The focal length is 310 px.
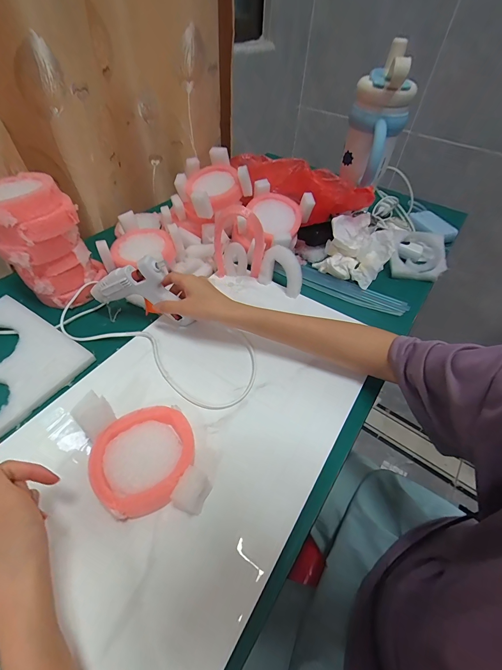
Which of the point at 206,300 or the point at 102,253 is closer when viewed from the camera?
the point at 206,300

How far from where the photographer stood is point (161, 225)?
24.01 inches

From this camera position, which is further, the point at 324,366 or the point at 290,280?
the point at 290,280

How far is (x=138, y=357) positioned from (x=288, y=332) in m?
0.201

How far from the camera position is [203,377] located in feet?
1.321

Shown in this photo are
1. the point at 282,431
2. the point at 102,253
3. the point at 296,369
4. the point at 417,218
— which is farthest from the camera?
the point at 417,218

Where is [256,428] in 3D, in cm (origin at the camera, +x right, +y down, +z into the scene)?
(0.7, 10.9, 36.0)

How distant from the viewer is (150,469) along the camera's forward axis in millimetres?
299

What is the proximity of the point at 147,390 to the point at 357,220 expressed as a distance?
449 mm

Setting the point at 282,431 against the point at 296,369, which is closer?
the point at 282,431

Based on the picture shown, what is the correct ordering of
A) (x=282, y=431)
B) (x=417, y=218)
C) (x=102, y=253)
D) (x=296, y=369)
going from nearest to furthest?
(x=282, y=431) → (x=296, y=369) → (x=102, y=253) → (x=417, y=218)

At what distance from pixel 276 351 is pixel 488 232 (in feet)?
3.335

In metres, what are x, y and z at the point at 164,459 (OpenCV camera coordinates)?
(-0.086, 0.124, 0.306)

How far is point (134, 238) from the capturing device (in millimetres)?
526

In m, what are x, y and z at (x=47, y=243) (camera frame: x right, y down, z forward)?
(-0.267, -0.120, 0.404)

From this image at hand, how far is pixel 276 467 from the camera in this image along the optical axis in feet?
1.110

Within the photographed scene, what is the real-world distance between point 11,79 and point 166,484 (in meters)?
0.601

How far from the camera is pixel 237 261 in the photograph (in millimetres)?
538

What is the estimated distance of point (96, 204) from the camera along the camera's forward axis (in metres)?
0.608

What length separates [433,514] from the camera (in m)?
0.457

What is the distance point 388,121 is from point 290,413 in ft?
1.646

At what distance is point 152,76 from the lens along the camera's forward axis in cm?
60.6

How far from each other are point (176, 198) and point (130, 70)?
0.954ft
